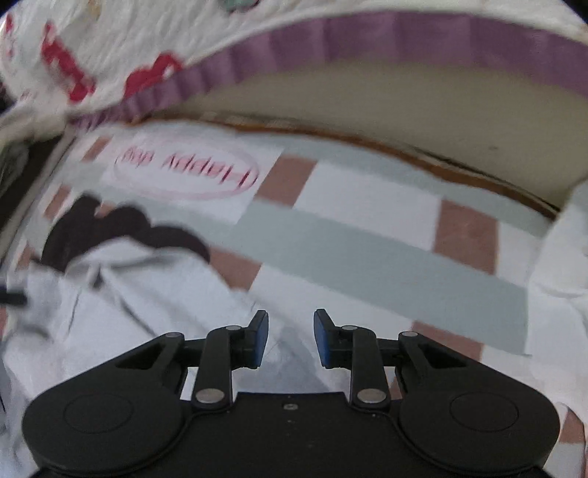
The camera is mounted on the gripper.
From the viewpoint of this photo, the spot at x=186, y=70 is 11.2 inches away.
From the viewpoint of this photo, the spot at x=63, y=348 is 8.1 inches away.
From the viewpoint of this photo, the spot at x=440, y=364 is 2.9 inches away.
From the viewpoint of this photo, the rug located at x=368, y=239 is 8.8 inches away.
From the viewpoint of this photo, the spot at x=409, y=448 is 1.5 inches away.
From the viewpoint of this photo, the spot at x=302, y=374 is 6.7 inches away.
